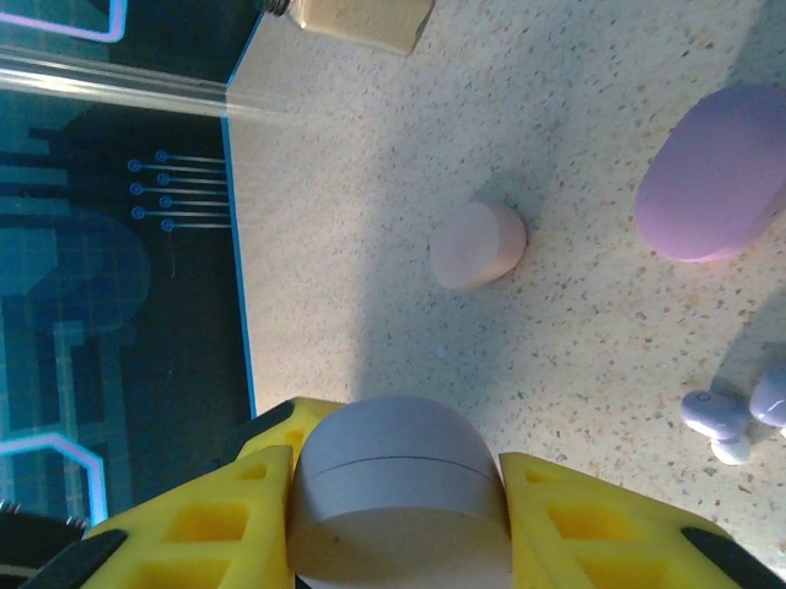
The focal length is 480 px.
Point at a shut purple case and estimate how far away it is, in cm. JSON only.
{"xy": [717, 172], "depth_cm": 15.4}
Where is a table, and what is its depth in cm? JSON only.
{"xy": [553, 319], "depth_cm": 24.4}
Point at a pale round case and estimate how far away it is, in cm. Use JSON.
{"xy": [400, 491], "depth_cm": 7.2}
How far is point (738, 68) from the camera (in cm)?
16.9
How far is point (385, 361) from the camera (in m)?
0.39
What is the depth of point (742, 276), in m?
0.17
